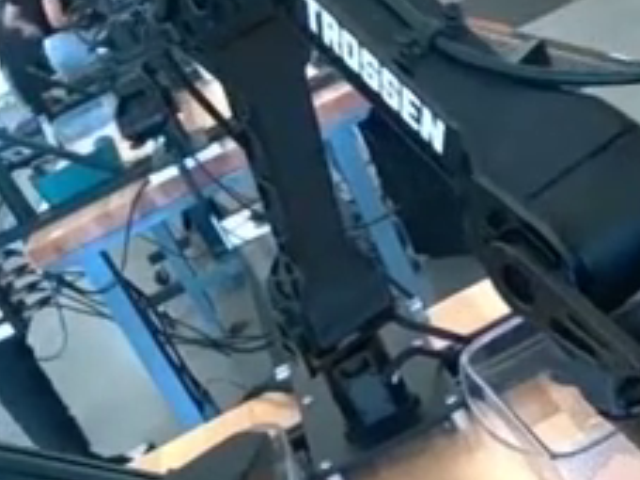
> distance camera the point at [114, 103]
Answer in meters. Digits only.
2.133
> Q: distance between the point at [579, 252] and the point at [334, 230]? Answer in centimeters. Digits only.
33.4
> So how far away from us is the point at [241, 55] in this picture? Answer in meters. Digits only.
0.509
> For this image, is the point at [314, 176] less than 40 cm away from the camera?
nope
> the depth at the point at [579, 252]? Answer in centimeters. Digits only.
30.3
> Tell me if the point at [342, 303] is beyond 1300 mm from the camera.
nope
